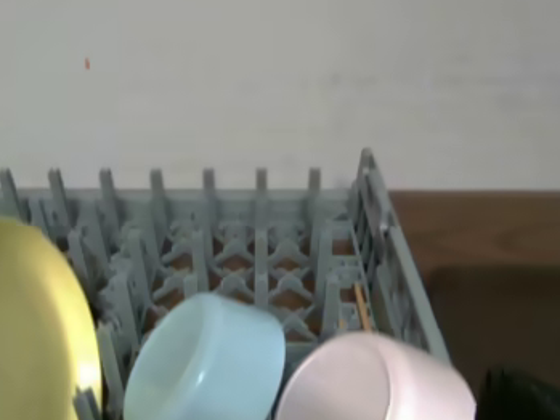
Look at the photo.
### Between the surface at (x=109, y=255) and the surface at (x=77, y=36), how far is it?
~24.8cm

### Does the camera see the surface at (x=523, y=95) at a greater distance than the surface at (x=363, y=278)? True or false?
true

### How much distance separates the camera from the surface at (x=109, y=255)?
~52.0cm

### So is the surface at (x=58, y=20) further from the camera than 20cm, would you say? True or false?
true

